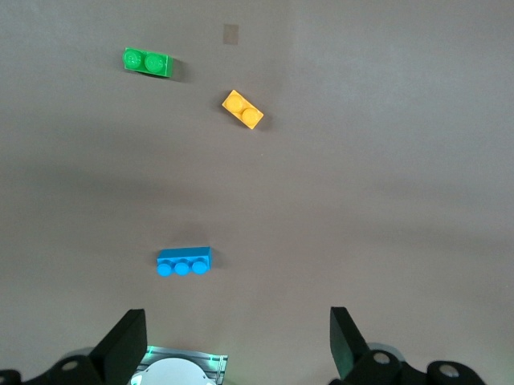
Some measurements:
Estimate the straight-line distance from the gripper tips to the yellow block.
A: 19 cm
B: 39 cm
B
